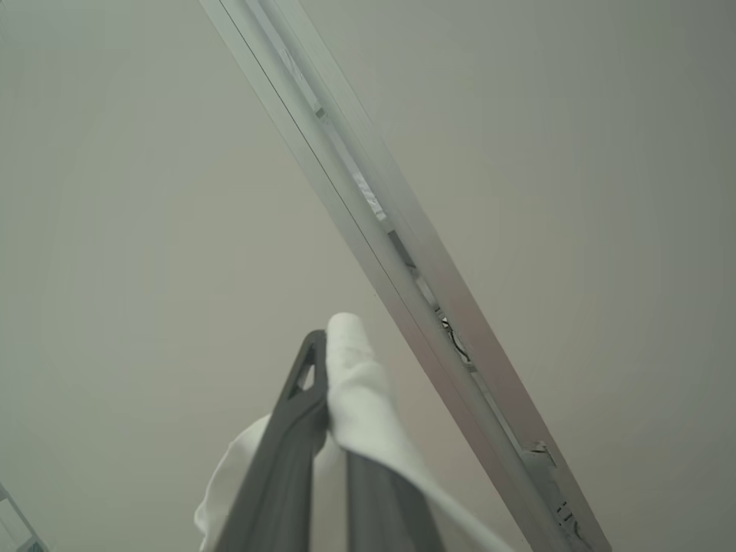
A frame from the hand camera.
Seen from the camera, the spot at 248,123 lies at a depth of 13.6 inches.
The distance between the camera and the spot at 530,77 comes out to 12.4 inches.
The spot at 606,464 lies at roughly 14.0 inches from the camera.
